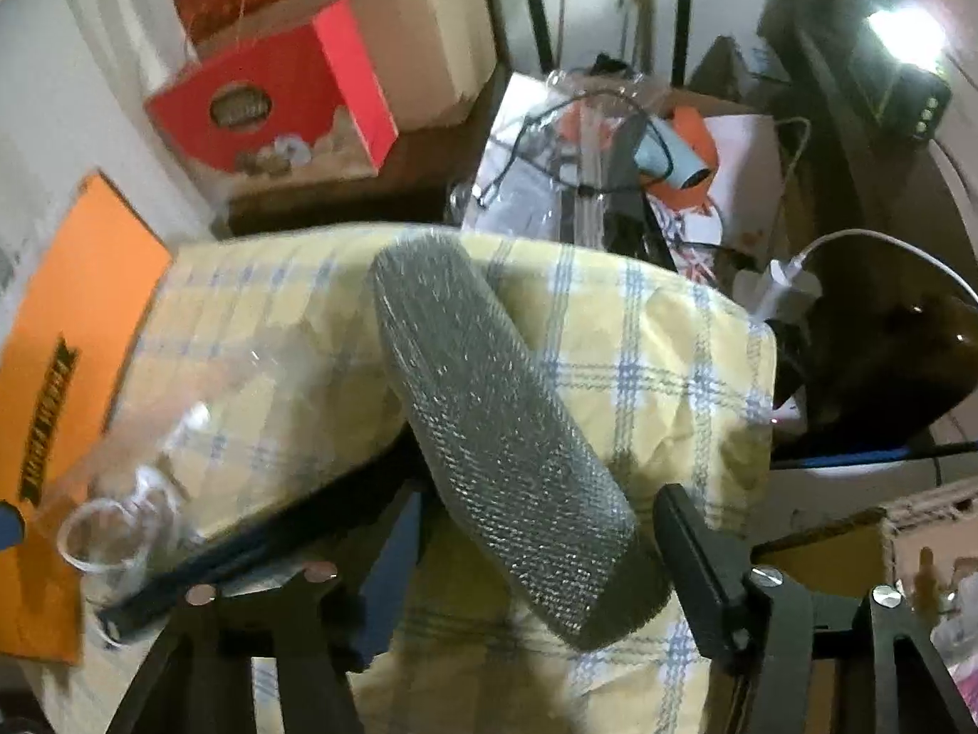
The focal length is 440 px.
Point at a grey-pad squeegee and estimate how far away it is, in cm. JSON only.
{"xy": [518, 477], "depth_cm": 11.4}
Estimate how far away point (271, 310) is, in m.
0.191
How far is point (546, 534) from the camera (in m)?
0.107
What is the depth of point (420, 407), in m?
0.123
